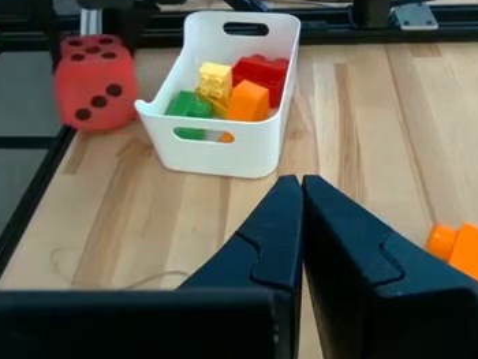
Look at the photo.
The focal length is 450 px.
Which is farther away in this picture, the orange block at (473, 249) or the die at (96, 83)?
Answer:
The die.
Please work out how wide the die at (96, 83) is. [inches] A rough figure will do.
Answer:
About 3 inches.
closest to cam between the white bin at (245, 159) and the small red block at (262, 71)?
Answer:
The white bin.
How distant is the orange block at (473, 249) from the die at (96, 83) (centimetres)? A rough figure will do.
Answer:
About 38 centimetres.
